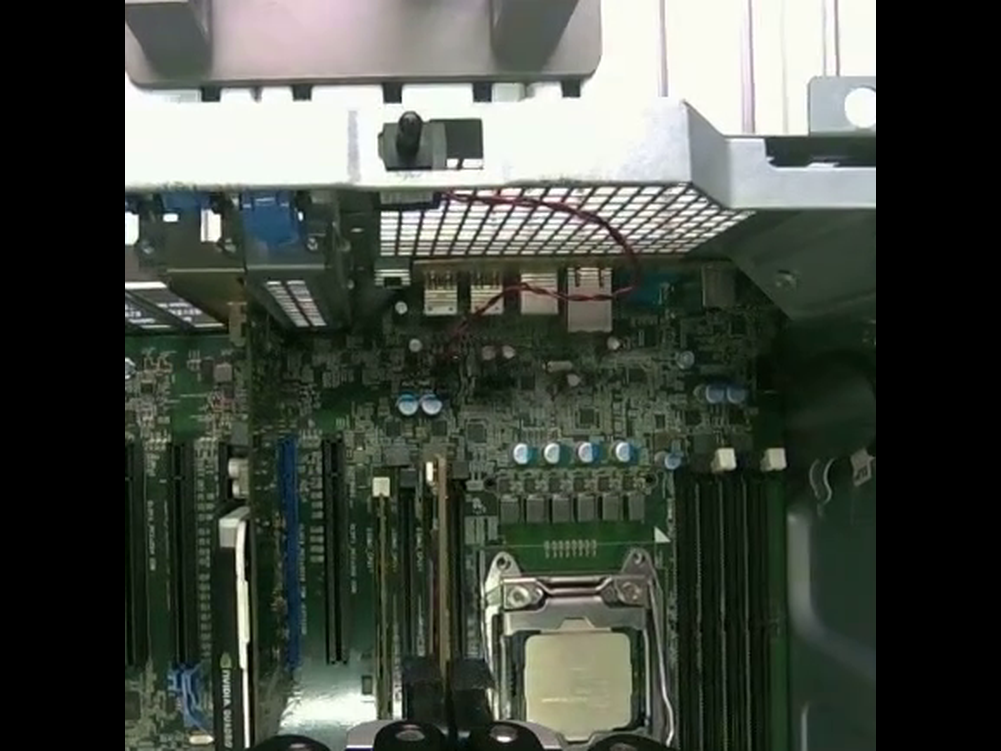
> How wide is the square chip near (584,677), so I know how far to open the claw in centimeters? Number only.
4.4
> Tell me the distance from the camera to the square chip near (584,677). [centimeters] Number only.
27.3
